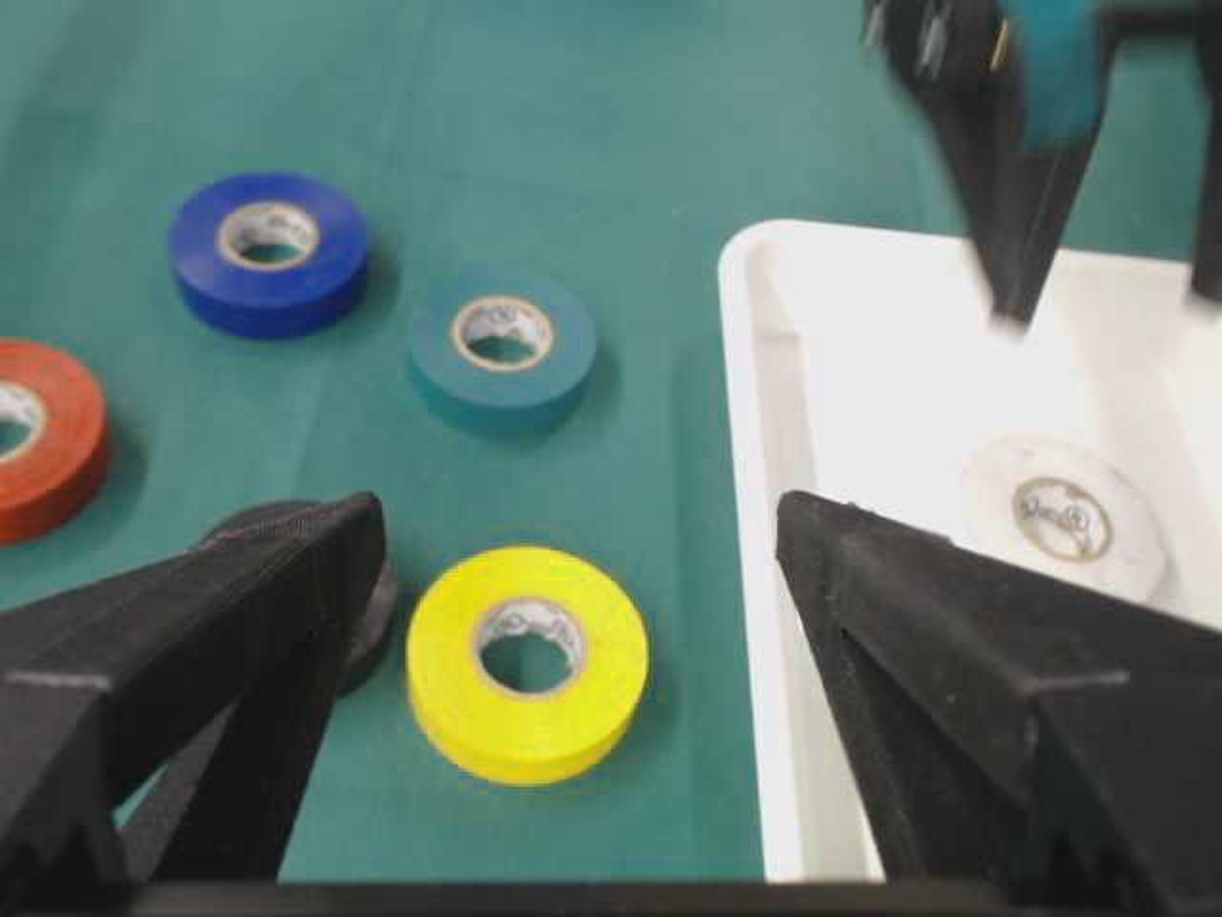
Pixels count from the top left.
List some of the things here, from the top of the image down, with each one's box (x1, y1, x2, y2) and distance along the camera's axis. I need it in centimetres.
blue tape roll: [168, 174, 369, 338]; 46.6 cm
white plastic tray: [720, 222, 1222, 881]; 50.0 cm
blue tape roll: [409, 269, 598, 436]; 46.3 cm
red tape roll: [0, 338, 109, 544]; 39.7 cm
white tape roll: [964, 437, 1169, 604]; 45.6 cm
yellow tape roll: [407, 546, 647, 785]; 36.3 cm

